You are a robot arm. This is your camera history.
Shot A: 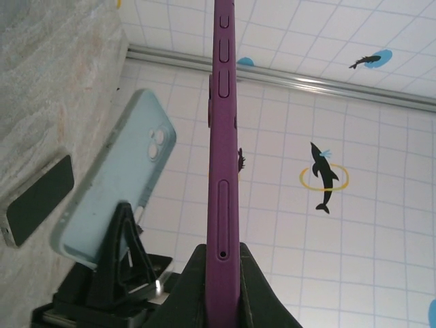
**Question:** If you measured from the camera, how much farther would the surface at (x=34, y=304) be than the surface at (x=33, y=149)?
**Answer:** 6.3 cm.

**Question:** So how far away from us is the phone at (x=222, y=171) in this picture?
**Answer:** 7.9 cm.

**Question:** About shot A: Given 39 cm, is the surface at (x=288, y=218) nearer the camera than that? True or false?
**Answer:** False.

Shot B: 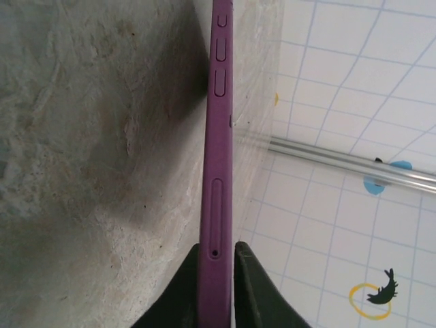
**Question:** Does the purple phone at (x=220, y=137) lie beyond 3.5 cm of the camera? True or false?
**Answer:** True.

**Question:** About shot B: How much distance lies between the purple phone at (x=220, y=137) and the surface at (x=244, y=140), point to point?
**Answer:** 23.2 cm.

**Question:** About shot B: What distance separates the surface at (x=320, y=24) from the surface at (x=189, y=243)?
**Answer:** 34.4 cm.

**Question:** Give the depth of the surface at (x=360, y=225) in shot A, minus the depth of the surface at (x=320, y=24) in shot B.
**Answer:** 32.3 cm.

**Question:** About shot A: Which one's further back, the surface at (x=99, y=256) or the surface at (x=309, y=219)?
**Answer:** The surface at (x=309, y=219).

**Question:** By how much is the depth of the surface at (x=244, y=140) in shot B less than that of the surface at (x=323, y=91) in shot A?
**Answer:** 43.1 cm.

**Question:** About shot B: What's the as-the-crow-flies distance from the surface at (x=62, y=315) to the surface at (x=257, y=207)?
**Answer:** 59.3 cm.

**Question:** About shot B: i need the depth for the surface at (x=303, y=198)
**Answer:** 65.0 cm.

